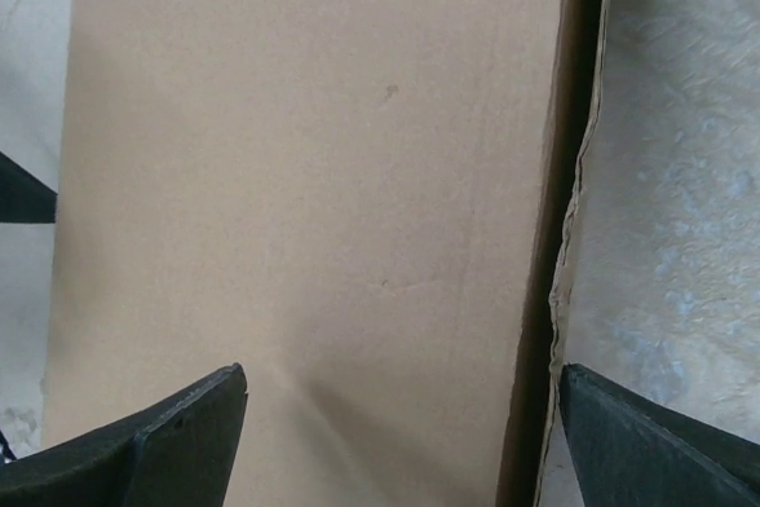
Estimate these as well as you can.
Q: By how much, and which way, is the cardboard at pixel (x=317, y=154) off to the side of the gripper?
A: Taken left-right from the claw, the cardboard at pixel (x=317, y=154) is located 2.4cm left.
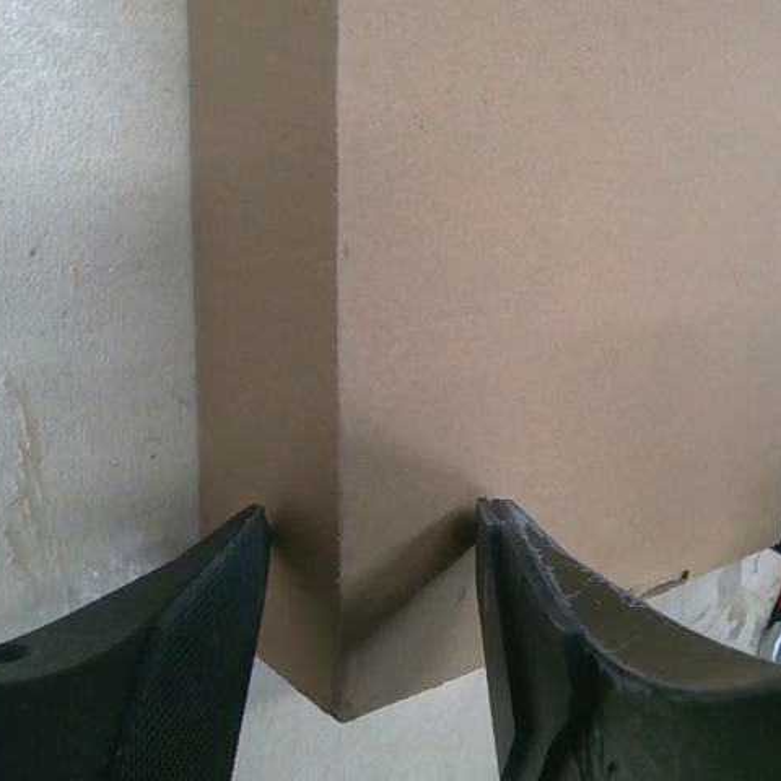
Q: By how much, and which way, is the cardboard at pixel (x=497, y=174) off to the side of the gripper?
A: Taken left-right from the claw, the cardboard at pixel (x=497, y=174) is located 2.4cm right.
